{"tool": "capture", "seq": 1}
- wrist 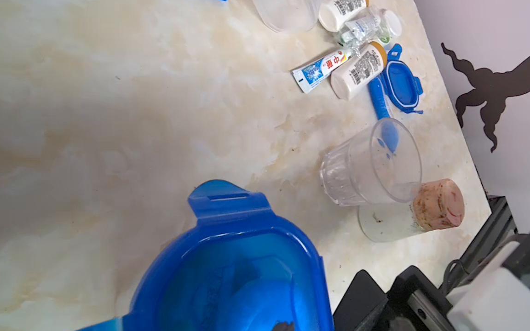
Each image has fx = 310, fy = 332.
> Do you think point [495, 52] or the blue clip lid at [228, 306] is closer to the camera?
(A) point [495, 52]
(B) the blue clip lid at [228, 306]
B
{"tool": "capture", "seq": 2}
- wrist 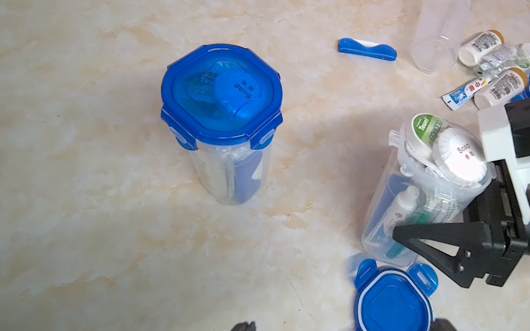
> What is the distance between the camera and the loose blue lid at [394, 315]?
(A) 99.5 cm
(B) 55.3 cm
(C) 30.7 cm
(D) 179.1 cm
C
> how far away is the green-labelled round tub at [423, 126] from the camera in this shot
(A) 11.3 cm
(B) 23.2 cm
B
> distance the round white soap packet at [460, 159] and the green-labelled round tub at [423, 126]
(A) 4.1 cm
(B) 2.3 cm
A
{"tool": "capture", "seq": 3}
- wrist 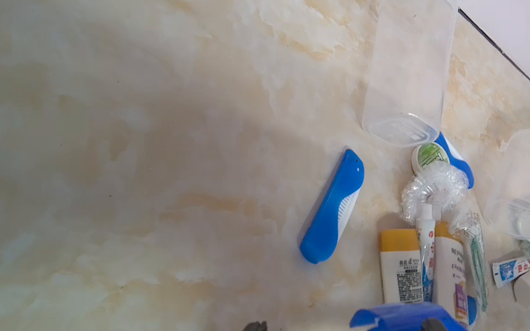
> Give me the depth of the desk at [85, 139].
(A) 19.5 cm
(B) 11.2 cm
A
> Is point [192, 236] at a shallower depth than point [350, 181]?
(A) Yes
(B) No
A
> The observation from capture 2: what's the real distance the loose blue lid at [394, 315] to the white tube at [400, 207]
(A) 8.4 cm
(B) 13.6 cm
B
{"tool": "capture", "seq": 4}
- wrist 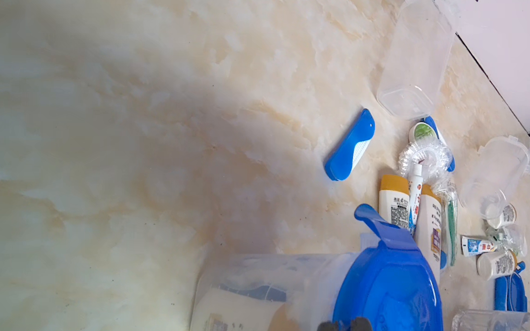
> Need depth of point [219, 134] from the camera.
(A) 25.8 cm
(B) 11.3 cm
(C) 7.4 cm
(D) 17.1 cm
A
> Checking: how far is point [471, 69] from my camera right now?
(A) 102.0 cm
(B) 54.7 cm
B
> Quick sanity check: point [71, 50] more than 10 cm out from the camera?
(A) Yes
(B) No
A
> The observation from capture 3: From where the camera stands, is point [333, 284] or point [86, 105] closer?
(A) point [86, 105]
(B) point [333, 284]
A
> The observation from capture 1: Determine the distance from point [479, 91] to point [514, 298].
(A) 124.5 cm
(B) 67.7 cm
B
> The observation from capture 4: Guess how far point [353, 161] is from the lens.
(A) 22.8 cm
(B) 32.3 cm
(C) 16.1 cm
B
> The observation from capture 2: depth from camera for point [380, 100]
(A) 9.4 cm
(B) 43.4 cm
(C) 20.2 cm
B
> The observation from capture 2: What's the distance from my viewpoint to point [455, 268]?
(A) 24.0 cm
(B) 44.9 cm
A
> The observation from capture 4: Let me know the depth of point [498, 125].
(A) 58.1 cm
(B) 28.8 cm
A
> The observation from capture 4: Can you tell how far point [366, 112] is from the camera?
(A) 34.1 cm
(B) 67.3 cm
A
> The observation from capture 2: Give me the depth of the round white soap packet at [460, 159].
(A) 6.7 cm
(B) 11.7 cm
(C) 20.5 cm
C
